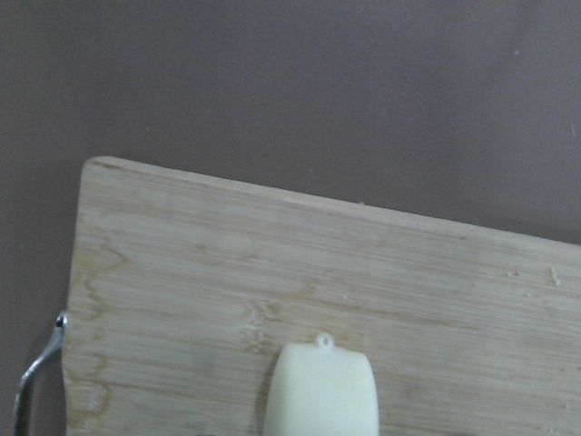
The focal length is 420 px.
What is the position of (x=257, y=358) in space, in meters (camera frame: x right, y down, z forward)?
(-0.013, 0.054, 0.160)

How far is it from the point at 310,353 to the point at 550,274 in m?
0.101

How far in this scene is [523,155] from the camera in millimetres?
180

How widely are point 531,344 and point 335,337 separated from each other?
8.0 cm

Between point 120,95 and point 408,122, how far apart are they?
0.117m

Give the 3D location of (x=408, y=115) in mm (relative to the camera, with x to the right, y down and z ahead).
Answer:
(48, -42, 174)

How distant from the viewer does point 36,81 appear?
6.37 inches

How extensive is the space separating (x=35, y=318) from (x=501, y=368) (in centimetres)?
19.2

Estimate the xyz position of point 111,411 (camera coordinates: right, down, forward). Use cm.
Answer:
(-6.8, 7.3, 15.8)

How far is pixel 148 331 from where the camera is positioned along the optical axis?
0.156 m

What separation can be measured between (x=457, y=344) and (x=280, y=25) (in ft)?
0.471

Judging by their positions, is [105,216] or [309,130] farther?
[309,130]

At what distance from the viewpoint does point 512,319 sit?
0.548 feet

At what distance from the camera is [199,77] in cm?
16.6

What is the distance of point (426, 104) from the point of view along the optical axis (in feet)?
0.569

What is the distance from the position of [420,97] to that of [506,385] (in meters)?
0.122

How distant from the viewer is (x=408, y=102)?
17.3cm

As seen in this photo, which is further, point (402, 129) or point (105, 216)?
point (402, 129)

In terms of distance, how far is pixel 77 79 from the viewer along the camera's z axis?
0.534 feet

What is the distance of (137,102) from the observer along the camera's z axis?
166 mm
